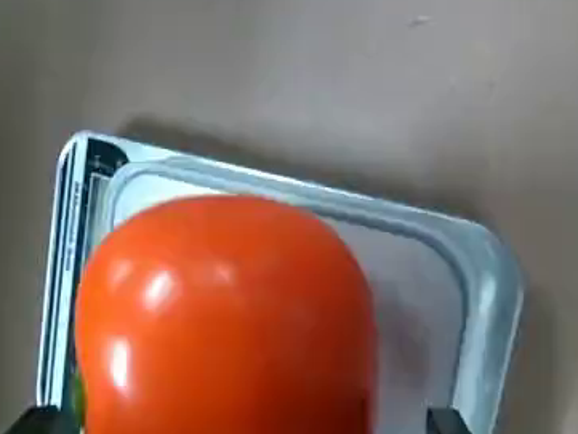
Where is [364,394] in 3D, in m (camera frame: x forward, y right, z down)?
(0.148, 0.018, 0.042)

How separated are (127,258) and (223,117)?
0.123m

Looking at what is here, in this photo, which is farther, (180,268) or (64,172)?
(64,172)

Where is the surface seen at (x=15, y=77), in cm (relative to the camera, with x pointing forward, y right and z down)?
(31.9, -14.3, -7.3)

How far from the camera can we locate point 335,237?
0.153m

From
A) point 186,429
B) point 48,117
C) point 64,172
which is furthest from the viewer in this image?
point 48,117

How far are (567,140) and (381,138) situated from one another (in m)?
0.059

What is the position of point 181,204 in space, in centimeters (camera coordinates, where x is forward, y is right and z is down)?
(14.7, -2.6, -0.3)

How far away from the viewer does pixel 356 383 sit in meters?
0.144

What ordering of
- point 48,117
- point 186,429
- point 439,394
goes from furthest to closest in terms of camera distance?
1. point 48,117
2. point 439,394
3. point 186,429

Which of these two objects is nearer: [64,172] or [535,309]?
[535,309]

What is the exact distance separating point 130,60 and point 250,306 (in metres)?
0.181

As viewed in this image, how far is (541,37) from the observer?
0.600ft

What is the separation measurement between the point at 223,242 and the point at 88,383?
4.2 cm

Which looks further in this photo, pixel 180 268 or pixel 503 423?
pixel 503 423

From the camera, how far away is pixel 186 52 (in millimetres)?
256

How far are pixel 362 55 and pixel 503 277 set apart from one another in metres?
0.090

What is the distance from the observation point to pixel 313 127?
8.95 inches

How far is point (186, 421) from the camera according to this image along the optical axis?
0.128 m

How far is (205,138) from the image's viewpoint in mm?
255

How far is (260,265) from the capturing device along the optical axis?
134 mm

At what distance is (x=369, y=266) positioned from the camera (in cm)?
18.8

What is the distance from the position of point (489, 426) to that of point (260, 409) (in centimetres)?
8.6
